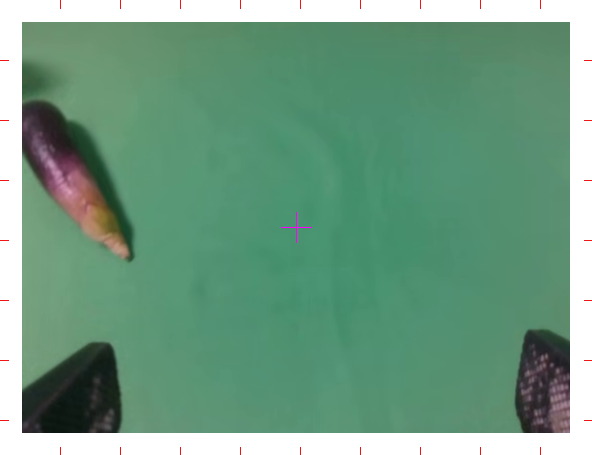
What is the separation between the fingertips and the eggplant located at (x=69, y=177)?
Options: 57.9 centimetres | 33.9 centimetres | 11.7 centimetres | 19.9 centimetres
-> 33.9 centimetres
